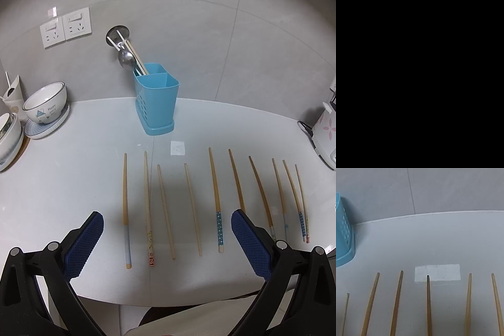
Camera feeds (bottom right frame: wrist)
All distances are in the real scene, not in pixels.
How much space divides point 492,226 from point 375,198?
323 mm

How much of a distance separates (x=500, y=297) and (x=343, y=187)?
19.02 inches

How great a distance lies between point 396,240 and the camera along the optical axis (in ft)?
1.556

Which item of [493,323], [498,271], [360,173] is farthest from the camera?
[360,173]

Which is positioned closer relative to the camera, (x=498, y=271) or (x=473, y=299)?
(x=473, y=299)

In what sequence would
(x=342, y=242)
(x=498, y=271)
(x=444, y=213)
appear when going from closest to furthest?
1. (x=498, y=271)
2. (x=342, y=242)
3. (x=444, y=213)

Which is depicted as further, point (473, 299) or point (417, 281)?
point (417, 281)

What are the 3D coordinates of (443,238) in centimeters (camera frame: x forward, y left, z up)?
(45.1, -5.5, 3.2)

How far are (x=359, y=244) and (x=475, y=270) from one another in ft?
1.004

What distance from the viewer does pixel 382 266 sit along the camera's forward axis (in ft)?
1.375

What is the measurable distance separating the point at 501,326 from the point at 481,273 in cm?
11.9

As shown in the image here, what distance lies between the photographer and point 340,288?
0.399 m

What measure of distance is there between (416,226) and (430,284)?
0.190 meters

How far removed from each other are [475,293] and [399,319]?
0.487 ft

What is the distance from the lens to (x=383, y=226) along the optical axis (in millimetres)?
526

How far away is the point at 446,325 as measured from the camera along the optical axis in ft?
0.987

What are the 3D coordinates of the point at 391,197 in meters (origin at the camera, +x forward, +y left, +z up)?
(0.514, 0.082, 0.152)

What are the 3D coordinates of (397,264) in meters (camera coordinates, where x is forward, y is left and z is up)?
(0.416, 0.048, -0.026)

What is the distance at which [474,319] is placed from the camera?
30.0 cm

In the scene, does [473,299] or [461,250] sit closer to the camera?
[473,299]

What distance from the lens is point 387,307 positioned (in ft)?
1.132

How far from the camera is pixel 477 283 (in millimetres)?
348

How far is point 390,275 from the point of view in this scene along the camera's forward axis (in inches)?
15.70
